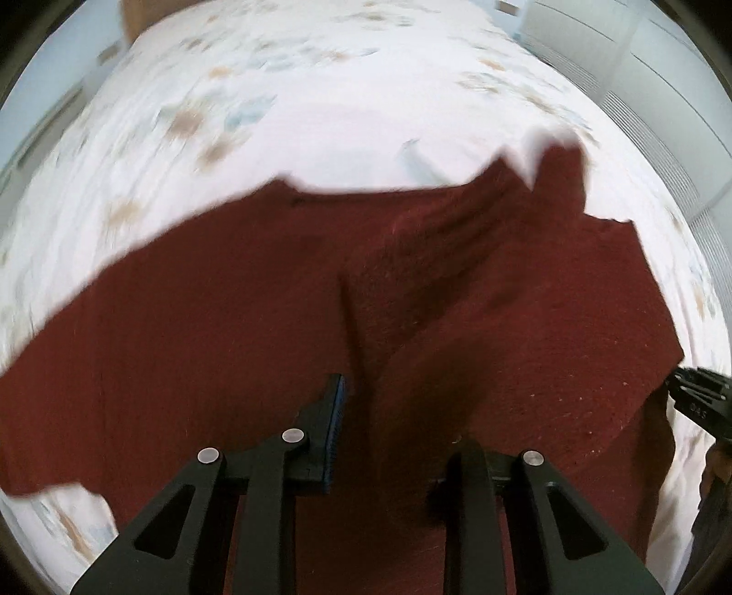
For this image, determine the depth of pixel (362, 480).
From the viewpoint of this photo, pixel (362, 480) is 104 mm away.

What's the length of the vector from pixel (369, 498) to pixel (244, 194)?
Measured in 3D, the distance from pixel (369, 498) to pixel (244, 194) is 191 mm.

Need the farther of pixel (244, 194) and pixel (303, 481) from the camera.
Between pixel (244, 194) and pixel (303, 481), the object deeper in the scene is pixel (244, 194).

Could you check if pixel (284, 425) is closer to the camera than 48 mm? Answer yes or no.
no

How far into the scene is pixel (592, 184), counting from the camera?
The depth at pixel (592, 184) is 210 mm.

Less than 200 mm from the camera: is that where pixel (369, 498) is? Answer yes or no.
yes

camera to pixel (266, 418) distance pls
The camera is separated from pixel (266, 418) by 116 mm.

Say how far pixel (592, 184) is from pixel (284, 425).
The vector from pixel (592, 184) to pixel (284, 425) has a length of 349 mm.

